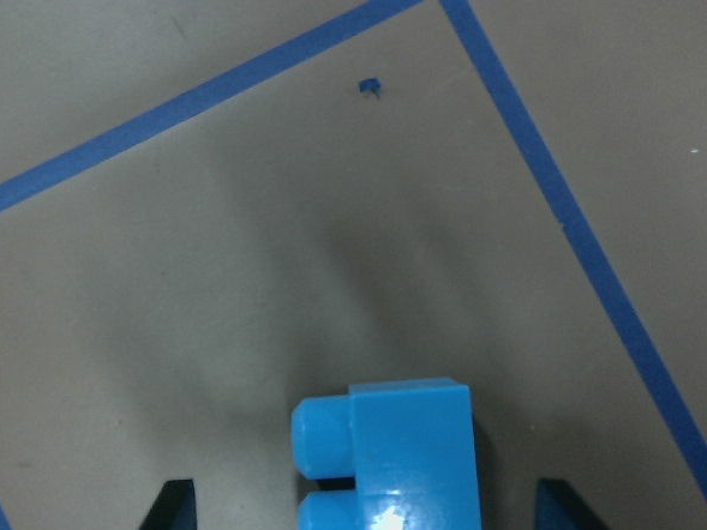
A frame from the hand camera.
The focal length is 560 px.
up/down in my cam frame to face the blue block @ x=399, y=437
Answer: It has to go up to point at the blue block @ x=399, y=437.
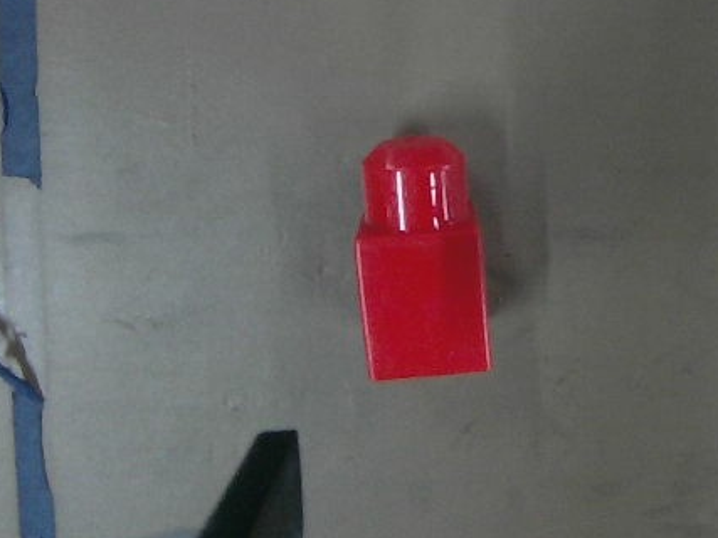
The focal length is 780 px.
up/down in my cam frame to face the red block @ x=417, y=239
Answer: It has to go up to point at the red block @ x=417, y=239.
